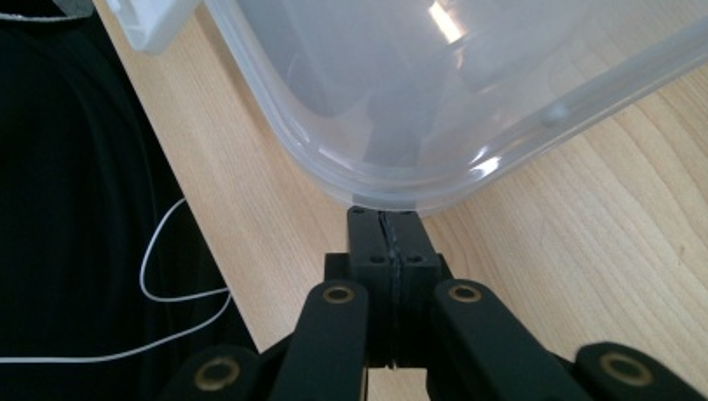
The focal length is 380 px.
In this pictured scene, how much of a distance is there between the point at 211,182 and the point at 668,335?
257 millimetres

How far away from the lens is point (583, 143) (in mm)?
205

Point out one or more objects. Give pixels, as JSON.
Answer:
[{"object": "white cable", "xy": [150, 293]}]

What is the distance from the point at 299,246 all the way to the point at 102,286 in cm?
12.1

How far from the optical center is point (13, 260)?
0.190 m

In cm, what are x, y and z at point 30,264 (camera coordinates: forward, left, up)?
(19.5, 17.1, -3.4)

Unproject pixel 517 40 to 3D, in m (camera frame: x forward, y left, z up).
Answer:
(0.216, -0.093, 0.091)

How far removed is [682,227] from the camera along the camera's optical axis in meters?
0.195

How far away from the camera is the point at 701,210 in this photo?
0.195m

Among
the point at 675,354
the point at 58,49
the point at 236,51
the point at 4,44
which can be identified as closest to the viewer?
the point at 236,51

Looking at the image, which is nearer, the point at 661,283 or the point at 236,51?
the point at 236,51

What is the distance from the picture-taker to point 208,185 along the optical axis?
0.741ft

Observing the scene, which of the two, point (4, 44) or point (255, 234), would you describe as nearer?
point (255, 234)

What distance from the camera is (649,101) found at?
0.205m

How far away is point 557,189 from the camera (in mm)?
203

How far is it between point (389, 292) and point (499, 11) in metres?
0.201

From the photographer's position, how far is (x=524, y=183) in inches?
8.08

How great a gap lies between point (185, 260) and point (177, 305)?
0.101 feet
